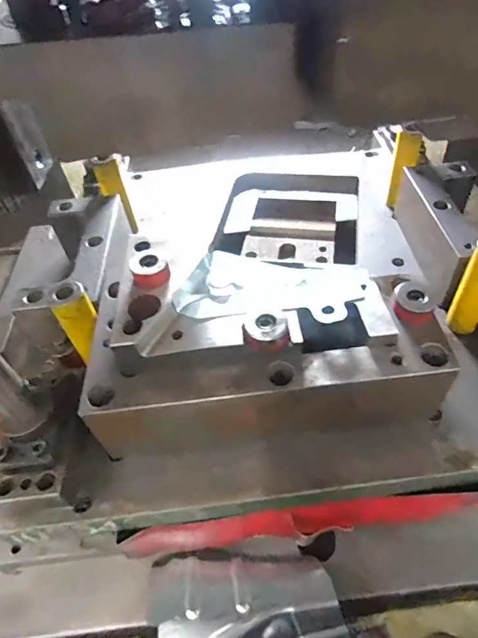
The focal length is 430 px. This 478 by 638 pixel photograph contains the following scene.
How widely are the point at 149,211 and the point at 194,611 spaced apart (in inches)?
24.49

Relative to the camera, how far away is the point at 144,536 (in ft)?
1.71

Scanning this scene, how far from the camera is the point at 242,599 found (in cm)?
46.8

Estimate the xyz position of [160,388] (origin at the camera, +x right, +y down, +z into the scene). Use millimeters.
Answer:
(-80, 70, 451)

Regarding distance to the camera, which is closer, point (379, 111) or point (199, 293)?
point (379, 111)

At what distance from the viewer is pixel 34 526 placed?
47.4 cm

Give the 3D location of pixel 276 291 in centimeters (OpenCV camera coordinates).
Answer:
(4.3, -3.2, 48.5)

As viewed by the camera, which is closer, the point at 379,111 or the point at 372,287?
the point at 379,111

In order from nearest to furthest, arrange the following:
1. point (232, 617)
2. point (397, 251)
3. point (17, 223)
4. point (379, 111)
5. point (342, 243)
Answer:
point (379, 111)
point (232, 617)
point (397, 251)
point (342, 243)
point (17, 223)

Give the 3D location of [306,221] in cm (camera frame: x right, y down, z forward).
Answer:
(13.4, -19.6, 83.3)

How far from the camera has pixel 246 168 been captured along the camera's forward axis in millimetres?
858

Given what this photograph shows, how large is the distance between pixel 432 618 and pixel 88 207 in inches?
28.05

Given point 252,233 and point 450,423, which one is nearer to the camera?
point 450,423

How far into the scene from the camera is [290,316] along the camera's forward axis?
450 millimetres

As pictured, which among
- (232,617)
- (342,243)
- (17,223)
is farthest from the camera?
(17,223)

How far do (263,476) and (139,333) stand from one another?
0.688 ft

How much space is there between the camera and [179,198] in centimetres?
83.0

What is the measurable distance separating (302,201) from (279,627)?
0.70 meters

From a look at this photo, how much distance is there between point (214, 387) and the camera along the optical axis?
44.6 cm

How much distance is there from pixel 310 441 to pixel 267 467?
2.19 inches

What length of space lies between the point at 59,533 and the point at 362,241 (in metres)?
0.59

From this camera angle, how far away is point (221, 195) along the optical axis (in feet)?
2.73

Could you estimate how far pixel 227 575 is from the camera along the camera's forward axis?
491 mm
